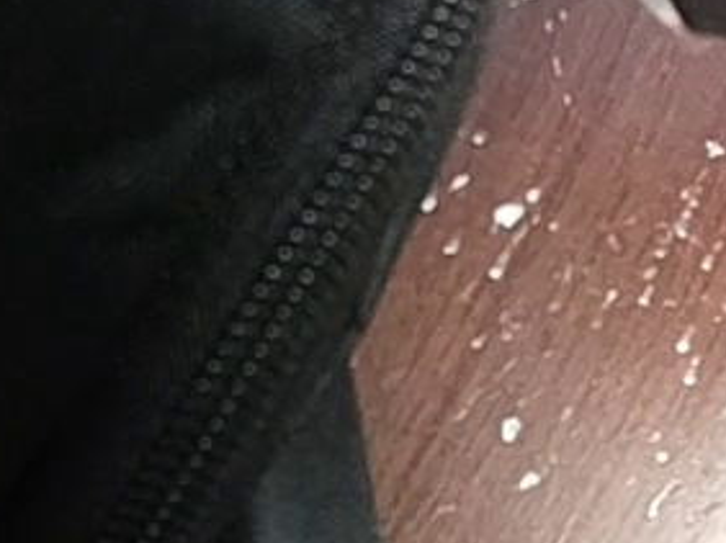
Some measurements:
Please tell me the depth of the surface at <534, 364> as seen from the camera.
15.6 cm

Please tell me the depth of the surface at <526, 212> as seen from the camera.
16.3 cm

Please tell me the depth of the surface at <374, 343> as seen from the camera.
16.0 cm

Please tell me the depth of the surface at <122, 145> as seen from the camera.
6.3 cm

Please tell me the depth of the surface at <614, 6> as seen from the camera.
17.2 cm

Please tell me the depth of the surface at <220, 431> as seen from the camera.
6.7 cm

